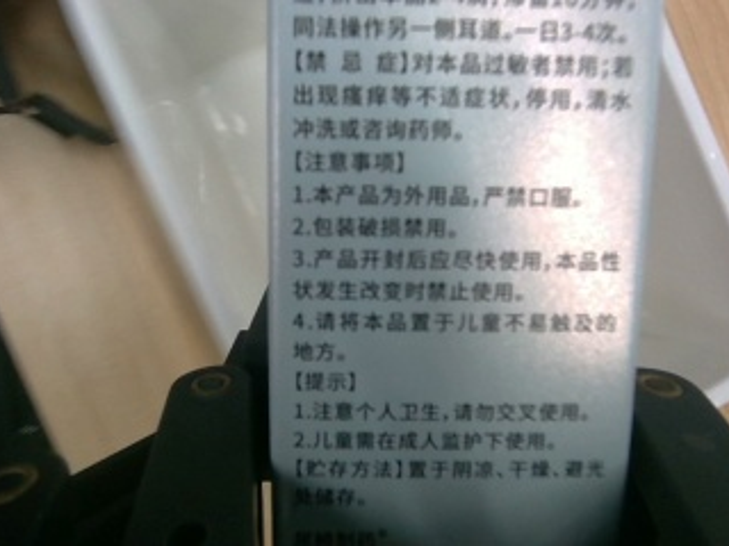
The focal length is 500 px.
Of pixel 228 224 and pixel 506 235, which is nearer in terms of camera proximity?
pixel 506 235

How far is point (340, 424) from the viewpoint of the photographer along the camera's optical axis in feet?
0.21

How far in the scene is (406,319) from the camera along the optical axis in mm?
62

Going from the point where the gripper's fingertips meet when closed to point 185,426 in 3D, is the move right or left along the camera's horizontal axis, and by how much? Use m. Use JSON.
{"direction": "left", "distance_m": 0.032}

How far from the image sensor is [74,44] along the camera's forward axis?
277 mm

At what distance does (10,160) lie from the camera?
27.4 centimetres

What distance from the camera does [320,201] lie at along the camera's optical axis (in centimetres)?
6.1

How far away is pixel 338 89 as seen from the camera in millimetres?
59

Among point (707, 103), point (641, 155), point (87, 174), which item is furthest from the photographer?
point (707, 103)

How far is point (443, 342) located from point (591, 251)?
0.02 metres

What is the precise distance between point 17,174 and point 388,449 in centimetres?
30.0

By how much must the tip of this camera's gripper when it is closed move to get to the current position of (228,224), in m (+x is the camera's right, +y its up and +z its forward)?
(-0.086, 0.035, 0.172)

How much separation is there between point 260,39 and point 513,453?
0.929 feet

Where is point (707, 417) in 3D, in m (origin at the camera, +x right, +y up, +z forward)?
(0.047, -0.020, 0.068)

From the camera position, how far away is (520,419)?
64 millimetres

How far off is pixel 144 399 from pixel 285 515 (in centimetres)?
24.9

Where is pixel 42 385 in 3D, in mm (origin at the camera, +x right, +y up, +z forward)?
(-182, -64, 276)

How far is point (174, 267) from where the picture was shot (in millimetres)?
282

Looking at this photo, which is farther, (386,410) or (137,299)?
(137,299)

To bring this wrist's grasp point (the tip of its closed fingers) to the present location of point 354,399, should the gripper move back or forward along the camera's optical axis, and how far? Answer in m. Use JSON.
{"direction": "back", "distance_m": 0.049}

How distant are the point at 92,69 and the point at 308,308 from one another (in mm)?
288

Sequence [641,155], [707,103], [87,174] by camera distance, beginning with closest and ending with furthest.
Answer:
[641,155]
[87,174]
[707,103]

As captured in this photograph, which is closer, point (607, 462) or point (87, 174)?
point (607, 462)

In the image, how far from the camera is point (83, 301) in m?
0.28

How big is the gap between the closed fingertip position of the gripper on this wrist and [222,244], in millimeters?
195

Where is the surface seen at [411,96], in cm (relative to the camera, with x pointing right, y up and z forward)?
(0.6, 2.1, 5.9)
